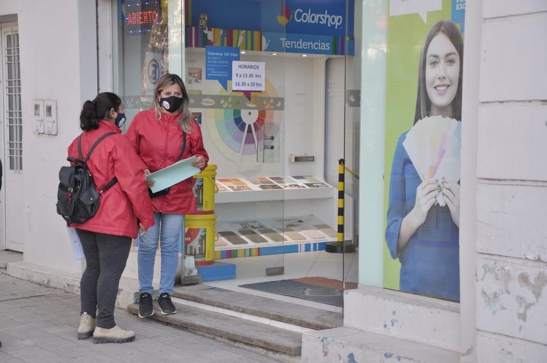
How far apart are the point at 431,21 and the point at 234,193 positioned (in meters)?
3.74

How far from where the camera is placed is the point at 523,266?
400cm

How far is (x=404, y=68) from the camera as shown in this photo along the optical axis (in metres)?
4.88

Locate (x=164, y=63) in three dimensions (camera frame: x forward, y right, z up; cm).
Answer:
(731, -106, 114)

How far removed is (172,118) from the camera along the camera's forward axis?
19.8 feet

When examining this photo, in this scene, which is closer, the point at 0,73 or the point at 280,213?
the point at 280,213

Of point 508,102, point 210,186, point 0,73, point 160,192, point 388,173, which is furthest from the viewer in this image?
point 0,73

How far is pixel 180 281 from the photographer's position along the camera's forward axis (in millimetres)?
6934

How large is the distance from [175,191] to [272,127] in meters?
2.22

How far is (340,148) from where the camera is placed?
36.9 ft

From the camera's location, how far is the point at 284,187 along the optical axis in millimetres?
10094

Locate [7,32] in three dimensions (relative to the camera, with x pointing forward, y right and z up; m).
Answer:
(9.34, -3.28, 1.84)

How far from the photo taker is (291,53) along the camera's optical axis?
1010cm

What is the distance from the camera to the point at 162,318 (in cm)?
630

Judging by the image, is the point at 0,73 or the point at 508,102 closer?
the point at 508,102

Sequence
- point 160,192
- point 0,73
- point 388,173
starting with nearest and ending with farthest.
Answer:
point 388,173, point 160,192, point 0,73

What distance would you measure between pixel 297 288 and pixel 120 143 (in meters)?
2.32

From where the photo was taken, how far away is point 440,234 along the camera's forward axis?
15.7 ft

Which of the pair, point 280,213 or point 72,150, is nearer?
point 72,150

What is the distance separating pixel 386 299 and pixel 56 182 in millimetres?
4402

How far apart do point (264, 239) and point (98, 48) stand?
104 inches

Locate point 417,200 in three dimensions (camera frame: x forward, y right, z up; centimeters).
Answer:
(487, 92, -12)

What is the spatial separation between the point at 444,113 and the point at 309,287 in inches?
108
